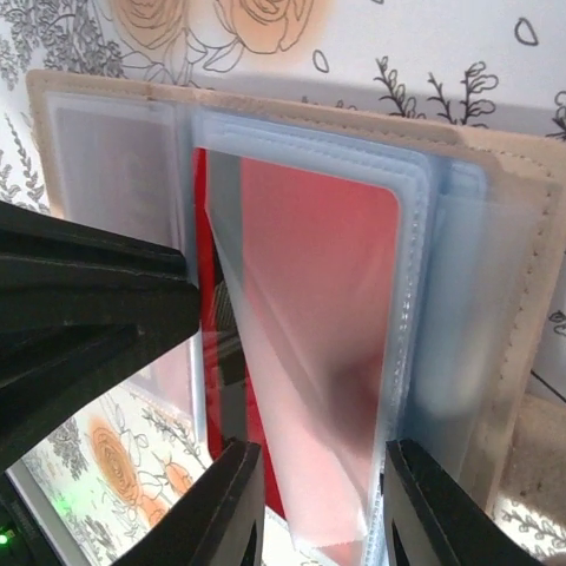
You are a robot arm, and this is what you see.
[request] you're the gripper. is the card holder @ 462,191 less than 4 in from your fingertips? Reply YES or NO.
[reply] YES
